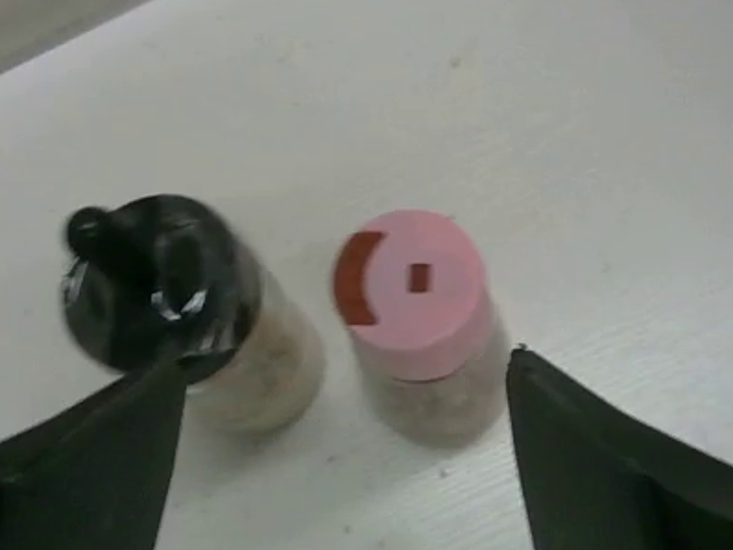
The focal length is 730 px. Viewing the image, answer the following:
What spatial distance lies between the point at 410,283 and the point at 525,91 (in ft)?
0.610

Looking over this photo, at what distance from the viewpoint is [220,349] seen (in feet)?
0.756

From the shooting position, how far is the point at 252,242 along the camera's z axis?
0.358m

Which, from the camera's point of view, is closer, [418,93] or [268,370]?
[268,370]

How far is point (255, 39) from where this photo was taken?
409 mm

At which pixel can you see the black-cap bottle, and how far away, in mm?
(191, 307), 226 mm

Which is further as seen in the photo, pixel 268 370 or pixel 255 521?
pixel 255 521

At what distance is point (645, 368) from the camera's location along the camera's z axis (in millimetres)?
301

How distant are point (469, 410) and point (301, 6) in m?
0.250

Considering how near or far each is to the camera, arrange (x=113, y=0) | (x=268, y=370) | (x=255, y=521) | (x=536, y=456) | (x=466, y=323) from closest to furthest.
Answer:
(x=536, y=456) < (x=466, y=323) < (x=268, y=370) < (x=255, y=521) < (x=113, y=0)

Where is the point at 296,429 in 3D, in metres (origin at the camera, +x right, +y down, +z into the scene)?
(-0.031, 0.067, 0.318)

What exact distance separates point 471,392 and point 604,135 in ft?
0.475

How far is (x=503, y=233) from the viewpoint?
0.336m

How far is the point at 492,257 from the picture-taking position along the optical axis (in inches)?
13.08

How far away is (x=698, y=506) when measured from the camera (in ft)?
0.230

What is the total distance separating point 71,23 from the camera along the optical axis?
443 millimetres

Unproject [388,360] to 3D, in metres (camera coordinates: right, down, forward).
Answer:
(0.007, 0.026, 0.222)

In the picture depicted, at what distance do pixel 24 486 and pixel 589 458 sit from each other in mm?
70
